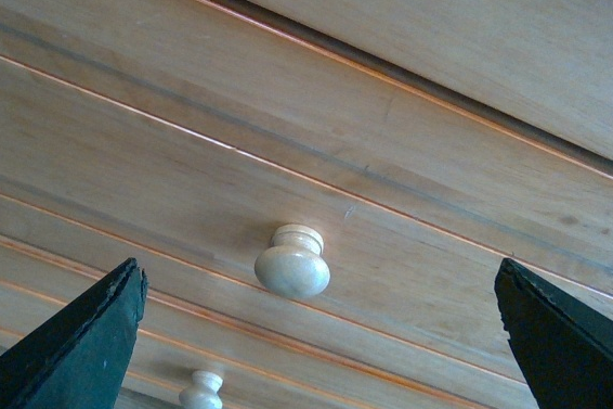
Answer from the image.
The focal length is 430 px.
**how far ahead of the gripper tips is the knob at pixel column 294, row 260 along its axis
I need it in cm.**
About 3.0 cm.

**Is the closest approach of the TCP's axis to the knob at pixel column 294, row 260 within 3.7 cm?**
Yes.

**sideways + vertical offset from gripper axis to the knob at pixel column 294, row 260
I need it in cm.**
Left 0.2 cm / down 2.5 cm.

